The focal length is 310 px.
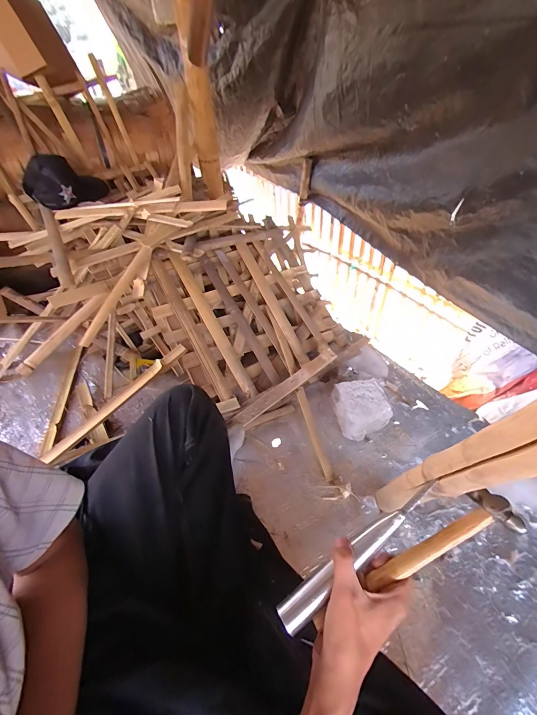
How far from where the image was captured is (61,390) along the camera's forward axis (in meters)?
0.83

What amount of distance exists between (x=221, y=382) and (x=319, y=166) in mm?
1531

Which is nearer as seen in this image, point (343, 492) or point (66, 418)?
point (343, 492)

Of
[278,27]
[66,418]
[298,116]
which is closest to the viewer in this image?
[66,418]

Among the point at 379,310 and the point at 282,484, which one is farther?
the point at 379,310

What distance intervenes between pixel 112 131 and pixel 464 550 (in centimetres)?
149.1

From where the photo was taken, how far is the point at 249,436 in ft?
2.48

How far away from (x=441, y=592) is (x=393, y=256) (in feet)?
4.35

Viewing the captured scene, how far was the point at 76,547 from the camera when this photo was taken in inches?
15.19

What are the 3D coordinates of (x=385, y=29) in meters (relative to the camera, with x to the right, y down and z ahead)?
(0.390, -1.099, 1.051)

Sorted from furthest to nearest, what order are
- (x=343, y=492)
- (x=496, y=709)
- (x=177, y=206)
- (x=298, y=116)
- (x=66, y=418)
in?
(x=298, y=116) > (x=177, y=206) > (x=66, y=418) > (x=343, y=492) > (x=496, y=709)

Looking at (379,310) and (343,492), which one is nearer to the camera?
(343,492)

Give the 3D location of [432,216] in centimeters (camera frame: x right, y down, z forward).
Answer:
(62.0, -53.2, 118.6)

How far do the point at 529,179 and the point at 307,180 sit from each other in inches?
49.74

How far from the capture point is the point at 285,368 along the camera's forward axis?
86.3 cm

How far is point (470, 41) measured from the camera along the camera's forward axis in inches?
34.07

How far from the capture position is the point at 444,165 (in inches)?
43.75

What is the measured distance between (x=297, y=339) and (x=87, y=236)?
680 mm

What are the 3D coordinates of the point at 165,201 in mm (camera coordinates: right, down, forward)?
(-286, -435, 871)

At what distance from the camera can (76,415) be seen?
2.524 feet

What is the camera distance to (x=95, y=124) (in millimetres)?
1038

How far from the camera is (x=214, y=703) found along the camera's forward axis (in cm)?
30.9

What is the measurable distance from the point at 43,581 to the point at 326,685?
316mm
